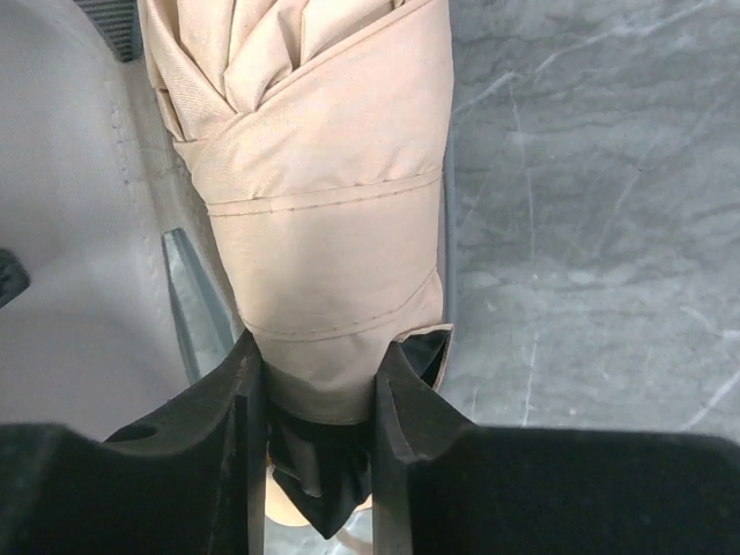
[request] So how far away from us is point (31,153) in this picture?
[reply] Approx. 173 millimetres.
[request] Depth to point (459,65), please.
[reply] Approx. 171 millimetres.
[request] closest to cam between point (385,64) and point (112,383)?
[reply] Point (385,64).
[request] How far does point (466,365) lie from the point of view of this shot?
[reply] Approx. 216 millimetres.
